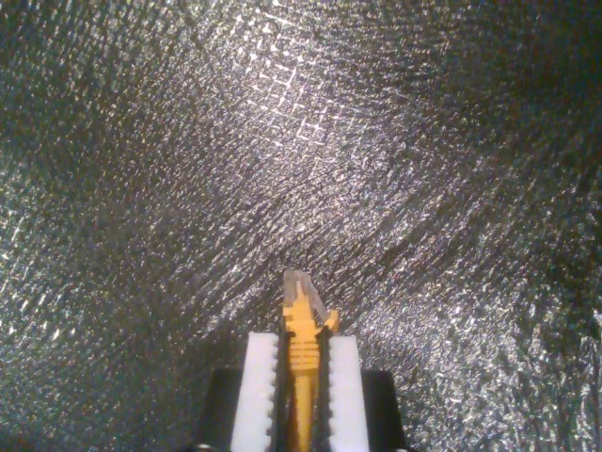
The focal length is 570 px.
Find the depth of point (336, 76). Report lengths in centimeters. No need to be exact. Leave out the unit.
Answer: 35
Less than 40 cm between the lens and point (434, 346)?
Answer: Yes
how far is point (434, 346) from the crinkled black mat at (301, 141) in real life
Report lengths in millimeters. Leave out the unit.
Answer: 140
